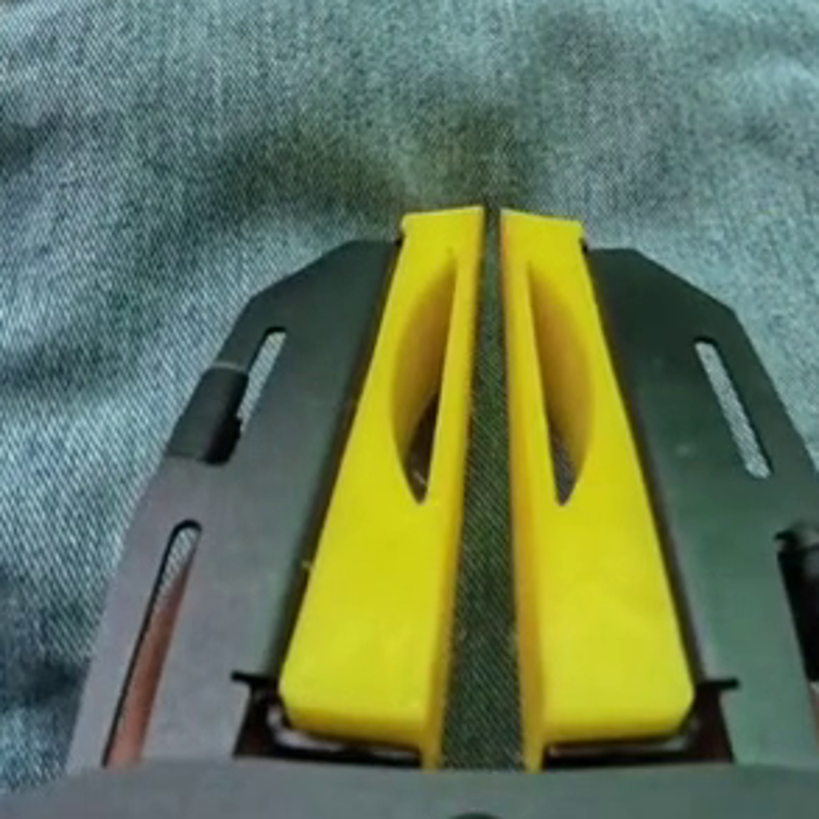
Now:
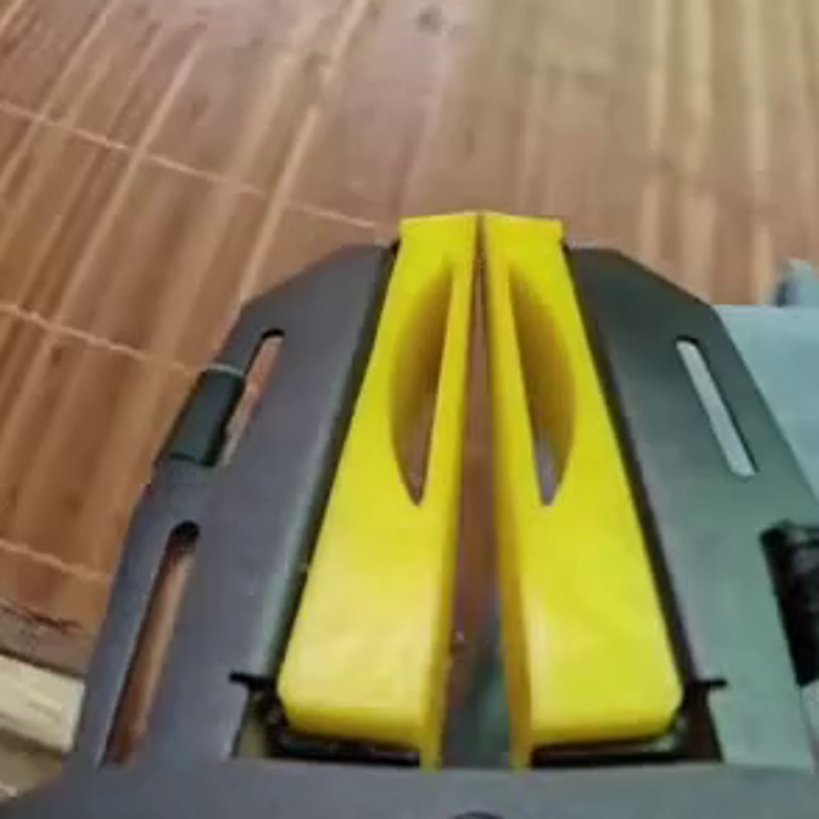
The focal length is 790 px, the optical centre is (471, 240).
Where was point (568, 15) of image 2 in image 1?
out of view
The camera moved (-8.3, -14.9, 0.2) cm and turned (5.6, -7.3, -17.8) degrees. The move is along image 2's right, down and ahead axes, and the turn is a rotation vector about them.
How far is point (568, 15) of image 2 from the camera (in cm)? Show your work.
Match in image 1: out of view, so can't triangulate
Depth by eye ≈ 33.2 cm
